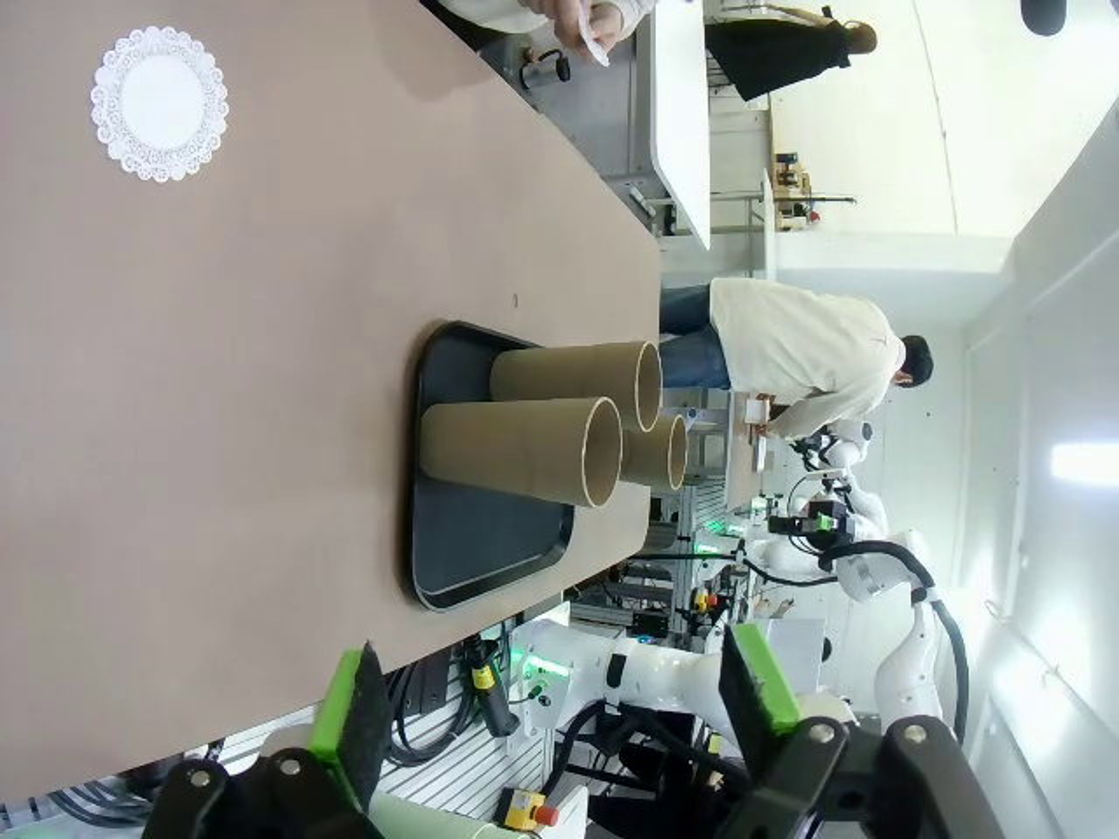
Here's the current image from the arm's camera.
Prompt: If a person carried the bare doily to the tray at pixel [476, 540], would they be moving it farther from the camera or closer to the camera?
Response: Farther.

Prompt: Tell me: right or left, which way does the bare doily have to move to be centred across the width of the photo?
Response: Right.

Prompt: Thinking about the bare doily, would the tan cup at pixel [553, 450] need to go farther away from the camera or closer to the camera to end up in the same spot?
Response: Closer.

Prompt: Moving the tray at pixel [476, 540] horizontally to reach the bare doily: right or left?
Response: Left.

